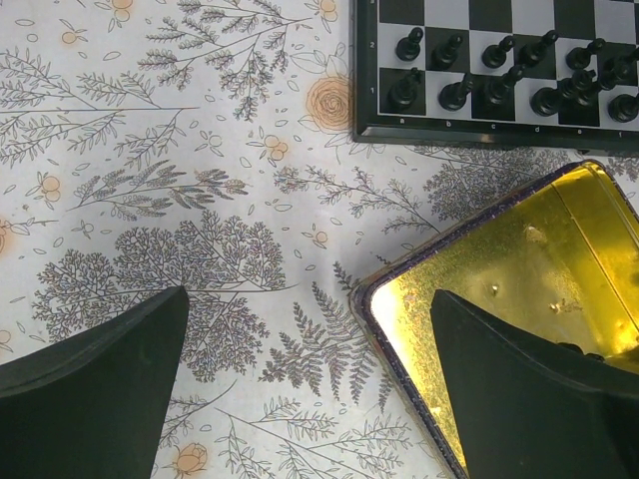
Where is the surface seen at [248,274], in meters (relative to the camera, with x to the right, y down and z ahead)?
(-0.046, 0.023, 0.277)

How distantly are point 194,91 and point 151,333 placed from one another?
8.46 inches

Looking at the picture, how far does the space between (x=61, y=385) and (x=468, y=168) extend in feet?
0.931

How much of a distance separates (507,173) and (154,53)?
25.7 centimetres

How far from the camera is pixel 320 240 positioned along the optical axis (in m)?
0.285

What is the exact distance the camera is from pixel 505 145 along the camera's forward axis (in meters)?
0.302

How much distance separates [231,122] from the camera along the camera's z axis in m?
0.286

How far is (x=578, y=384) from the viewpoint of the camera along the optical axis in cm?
7.0

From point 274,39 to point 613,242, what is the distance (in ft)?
0.873

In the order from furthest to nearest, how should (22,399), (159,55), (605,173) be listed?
(159,55), (605,173), (22,399)

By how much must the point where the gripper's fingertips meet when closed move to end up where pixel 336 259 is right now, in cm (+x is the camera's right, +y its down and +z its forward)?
(1.4, -0.7, 13.6)

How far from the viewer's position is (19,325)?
0.258m

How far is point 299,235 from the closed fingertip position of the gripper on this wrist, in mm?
137

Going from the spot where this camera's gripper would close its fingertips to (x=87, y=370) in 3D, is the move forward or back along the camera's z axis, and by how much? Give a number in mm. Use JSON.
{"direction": "back", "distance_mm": 67}

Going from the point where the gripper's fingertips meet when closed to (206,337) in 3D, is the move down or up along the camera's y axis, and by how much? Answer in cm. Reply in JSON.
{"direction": "down", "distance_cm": 4.2}

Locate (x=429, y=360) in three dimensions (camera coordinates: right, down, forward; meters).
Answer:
(0.073, 0.080, 0.282)

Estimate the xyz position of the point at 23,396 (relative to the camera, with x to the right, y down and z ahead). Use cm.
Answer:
(-4.5, 2.4, 6.4)

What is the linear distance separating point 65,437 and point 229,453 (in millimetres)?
214

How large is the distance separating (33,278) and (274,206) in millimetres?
155

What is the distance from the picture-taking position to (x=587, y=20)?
12.05 inches

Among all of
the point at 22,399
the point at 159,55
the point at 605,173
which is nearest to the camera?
the point at 22,399

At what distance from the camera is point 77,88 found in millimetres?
277

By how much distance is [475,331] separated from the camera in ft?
0.358

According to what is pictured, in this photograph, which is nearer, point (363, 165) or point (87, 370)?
point (87, 370)

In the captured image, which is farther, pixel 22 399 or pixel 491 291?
pixel 491 291

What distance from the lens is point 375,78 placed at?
283 mm

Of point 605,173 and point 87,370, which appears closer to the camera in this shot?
point 87,370
